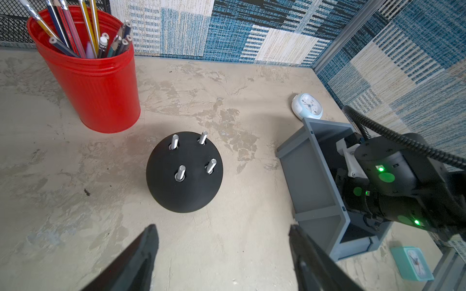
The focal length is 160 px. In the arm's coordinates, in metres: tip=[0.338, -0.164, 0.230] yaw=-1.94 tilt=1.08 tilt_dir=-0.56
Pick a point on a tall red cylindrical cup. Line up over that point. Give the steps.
Tall red cylindrical cup: at (97, 83)
Where the gripper would land: (183, 248)
Error right in the picture ~ -0.149 m
Error up in the picture ~ 0.173 m
Picture right, in the arm's axes = (cos(yaw), sin(yaw)) = (cos(-1.94), sin(-1.94)) = (-0.361, -0.933)
Picture up, in the arm's axes = (-sin(yaw), cos(yaw)) = (0.933, -0.361)
Move = error right * picture right + error up * picture up = -0.149 * (-0.361, -0.933) + 0.173 * (0.933, -0.361) = (0.215, 0.077) m
Goal = tip + move = (0.338, -0.164) + (0.215, 0.077) = (0.553, -0.087) m
Distance to move = sqrt(0.215**2 + 0.077**2) = 0.228 m
Lined up before moving (within 0.02 m)? 0.228 >= 0.02, so no
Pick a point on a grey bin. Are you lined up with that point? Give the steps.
Grey bin: at (308, 156)
Where the gripper would land: (183, 248)
Error right in the picture ~ 0.225 m
Error up in the picture ~ 0.151 m
Picture right, in the arm's axes = (cos(yaw), sin(yaw)) = (cos(-1.94), sin(-1.94)) = (-0.361, -0.933)
Picture up, in the arm's axes = (-sin(yaw), cos(yaw)) = (0.933, -0.361)
Move = error right * picture right + error up * picture up = 0.225 * (-0.361, -0.933) + 0.151 * (0.933, -0.361) = (0.060, -0.264) m
Goal = tip + move = (0.338, -0.164) + (0.060, -0.264) = (0.398, -0.428) m
Distance to move = sqrt(0.060**2 + (-0.264)**2) = 0.271 m
Lined up (within 0.02 m)? 0.271 >= 0.02, so no
